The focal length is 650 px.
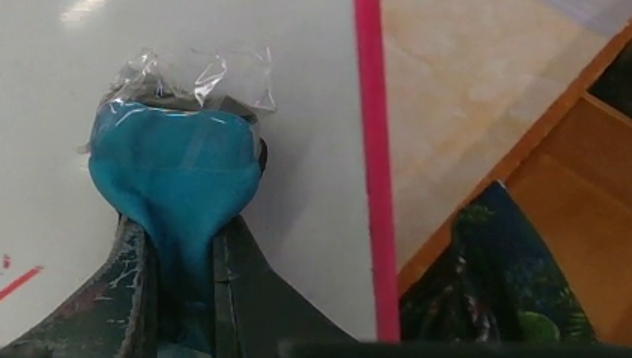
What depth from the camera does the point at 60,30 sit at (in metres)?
0.124

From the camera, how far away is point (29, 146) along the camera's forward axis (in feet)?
0.439

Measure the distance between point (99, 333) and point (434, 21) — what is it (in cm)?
30.7

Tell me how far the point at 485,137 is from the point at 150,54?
0.224 meters

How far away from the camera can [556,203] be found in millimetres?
305

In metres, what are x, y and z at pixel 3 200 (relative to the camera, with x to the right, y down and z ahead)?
(-0.071, 0.005, 0.139)

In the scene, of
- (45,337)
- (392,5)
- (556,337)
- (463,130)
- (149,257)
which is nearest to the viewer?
(45,337)

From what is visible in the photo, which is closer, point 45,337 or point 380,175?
point 45,337

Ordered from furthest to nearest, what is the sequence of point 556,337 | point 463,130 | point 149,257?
point 463,130
point 556,337
point 149,257

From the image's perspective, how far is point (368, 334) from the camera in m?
0.163

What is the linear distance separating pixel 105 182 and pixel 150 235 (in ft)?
0.048

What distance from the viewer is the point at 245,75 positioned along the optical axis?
5.21 inches

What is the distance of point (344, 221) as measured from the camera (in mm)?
149

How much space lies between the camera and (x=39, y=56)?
0.126m

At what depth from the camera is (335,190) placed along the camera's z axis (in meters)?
0.145

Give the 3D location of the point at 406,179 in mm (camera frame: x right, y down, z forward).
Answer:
(40, 0, 310)

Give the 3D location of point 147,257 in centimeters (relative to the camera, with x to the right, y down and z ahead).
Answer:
(-3.0, 1.4, 11.2)

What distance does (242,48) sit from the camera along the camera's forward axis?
130 mm

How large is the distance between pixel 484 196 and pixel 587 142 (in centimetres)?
10.1

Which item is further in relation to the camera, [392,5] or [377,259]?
[392,5]

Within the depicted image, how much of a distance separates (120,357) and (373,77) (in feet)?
0.285

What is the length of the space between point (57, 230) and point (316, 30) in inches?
2.89

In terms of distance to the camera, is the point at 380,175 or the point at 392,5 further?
the point at 392,5
